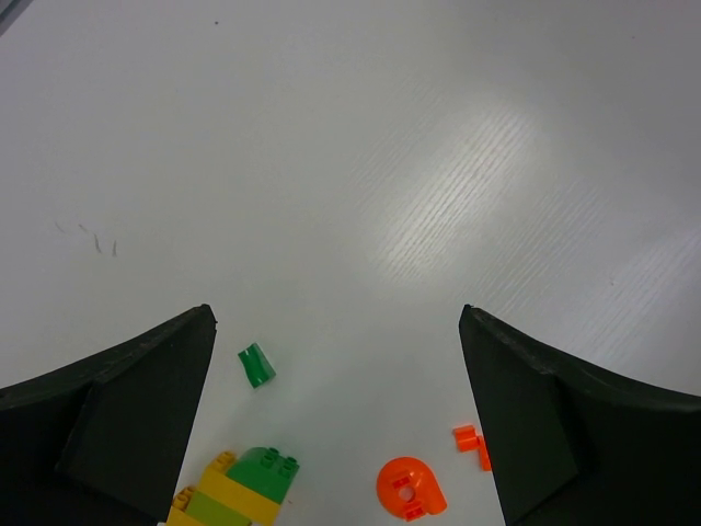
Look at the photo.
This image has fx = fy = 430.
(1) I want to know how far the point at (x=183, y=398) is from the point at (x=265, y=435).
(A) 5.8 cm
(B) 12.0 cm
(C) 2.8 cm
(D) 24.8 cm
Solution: (D)
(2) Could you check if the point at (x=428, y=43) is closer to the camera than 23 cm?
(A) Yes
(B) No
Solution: (B)
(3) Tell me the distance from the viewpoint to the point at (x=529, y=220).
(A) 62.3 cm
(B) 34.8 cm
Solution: (B)
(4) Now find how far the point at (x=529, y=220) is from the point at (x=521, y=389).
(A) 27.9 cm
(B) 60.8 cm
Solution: (A)
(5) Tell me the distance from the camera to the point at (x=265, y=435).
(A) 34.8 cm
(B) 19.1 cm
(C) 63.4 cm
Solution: (A)
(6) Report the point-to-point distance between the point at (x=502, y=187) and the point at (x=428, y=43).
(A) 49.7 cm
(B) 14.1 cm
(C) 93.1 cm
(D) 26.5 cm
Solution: (B)
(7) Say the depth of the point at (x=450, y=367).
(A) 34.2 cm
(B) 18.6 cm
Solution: (A)
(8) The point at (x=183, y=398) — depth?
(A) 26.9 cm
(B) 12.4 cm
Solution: (B)
